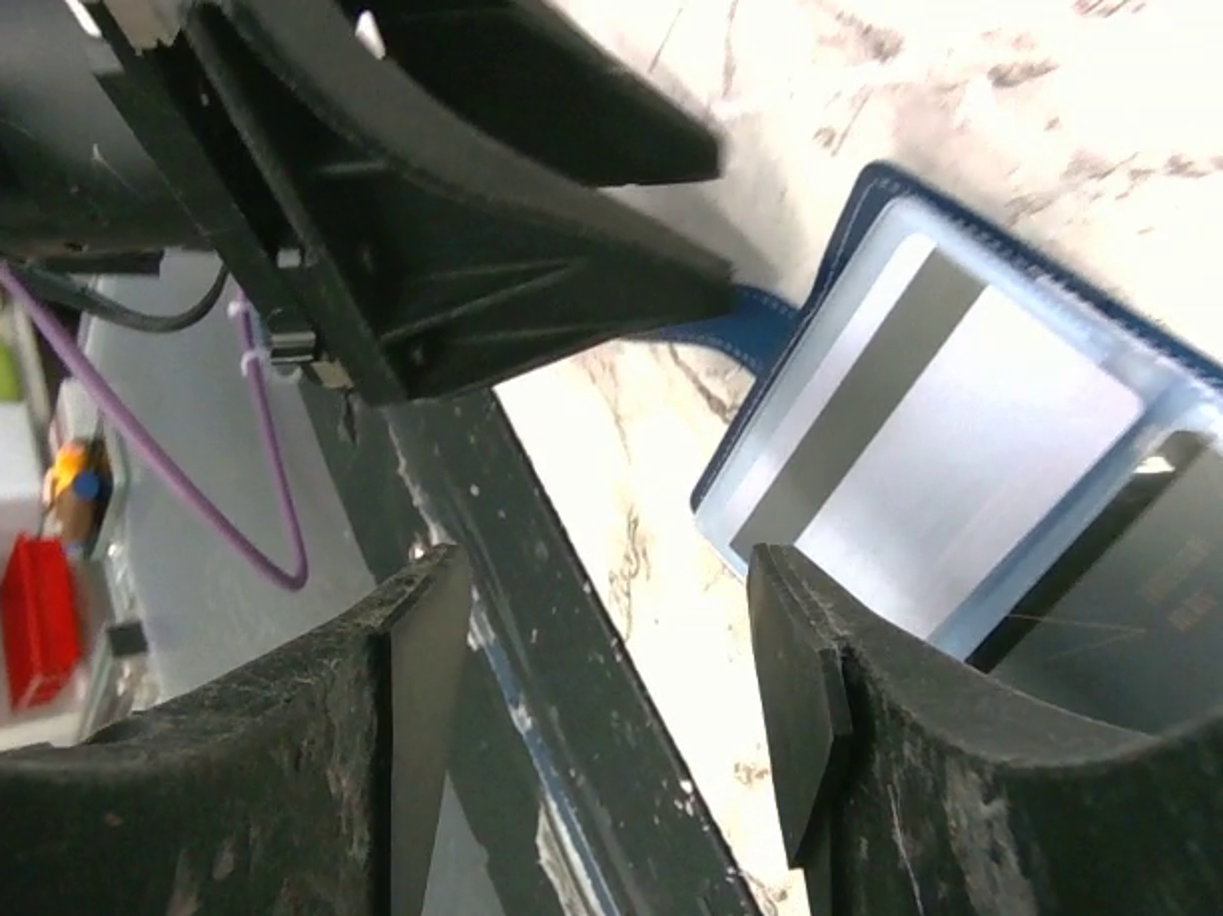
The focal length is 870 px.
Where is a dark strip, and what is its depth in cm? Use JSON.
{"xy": [934, 302], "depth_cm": 17.0}
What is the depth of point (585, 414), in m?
0.278
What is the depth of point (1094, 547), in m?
0.157
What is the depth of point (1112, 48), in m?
0.160
